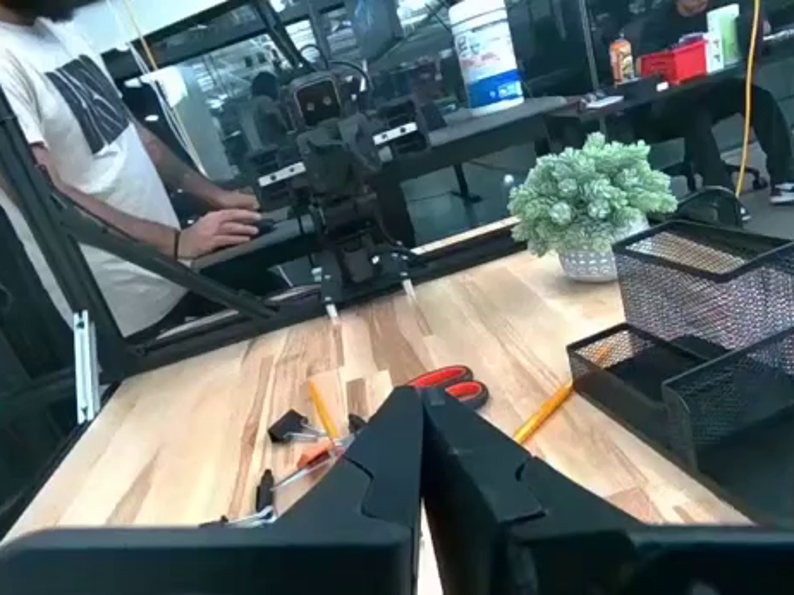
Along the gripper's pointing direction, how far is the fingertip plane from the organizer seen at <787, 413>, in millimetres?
around 189 millimetres
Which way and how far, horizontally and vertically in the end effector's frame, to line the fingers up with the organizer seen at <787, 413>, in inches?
right: 9.2 inches and down: 4.5 inches
